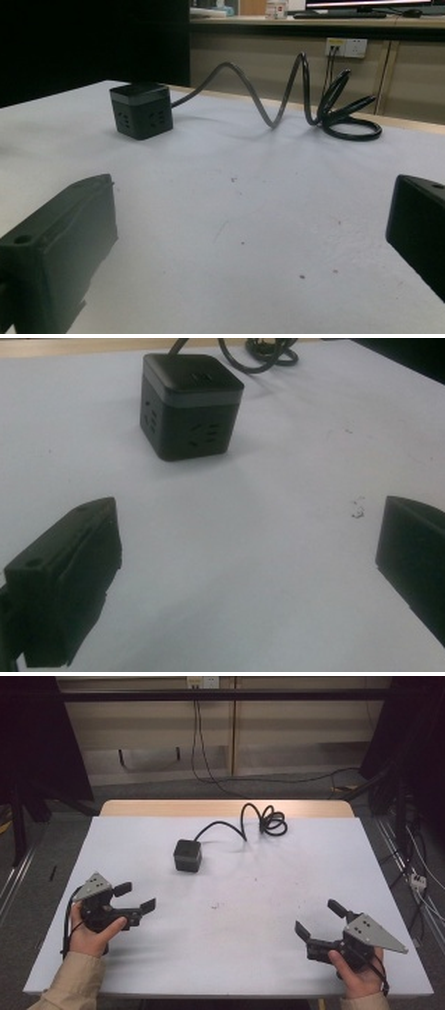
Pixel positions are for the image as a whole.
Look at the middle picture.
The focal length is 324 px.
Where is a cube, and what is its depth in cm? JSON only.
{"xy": [191, 407], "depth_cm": 21.4}
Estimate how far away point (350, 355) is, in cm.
54.2
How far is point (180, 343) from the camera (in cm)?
29.6
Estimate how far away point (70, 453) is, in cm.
22.3
